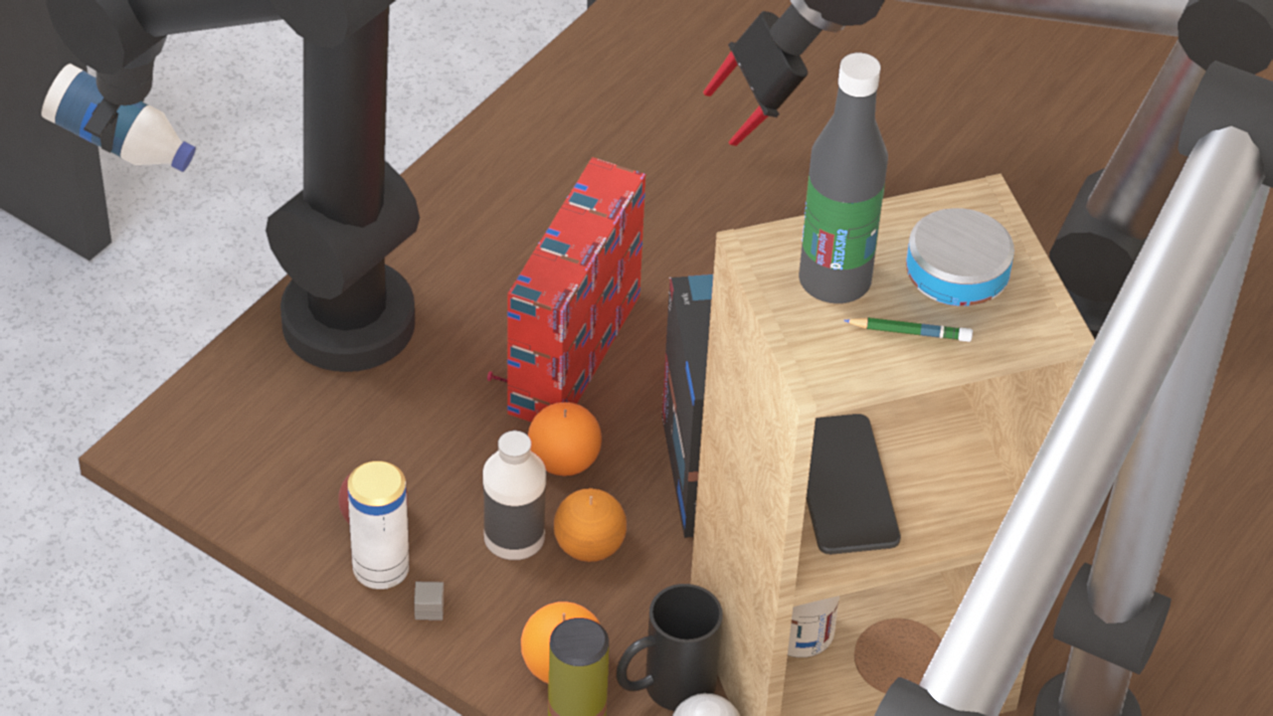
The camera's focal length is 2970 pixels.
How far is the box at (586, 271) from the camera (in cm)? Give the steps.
Physical size ≈ 26.9 cm
Edges: (507, 408), (643, 174)
Apparent size = √((643 − 507)² + (408 − 174)²) = 271 px
Distance from the camera = focal length × physical size ÷ apparent size = 2970 × 26.9 ÷ 271 = 294.8 cm
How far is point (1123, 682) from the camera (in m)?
2.642
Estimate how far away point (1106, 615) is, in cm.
256.7
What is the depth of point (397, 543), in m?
2.775
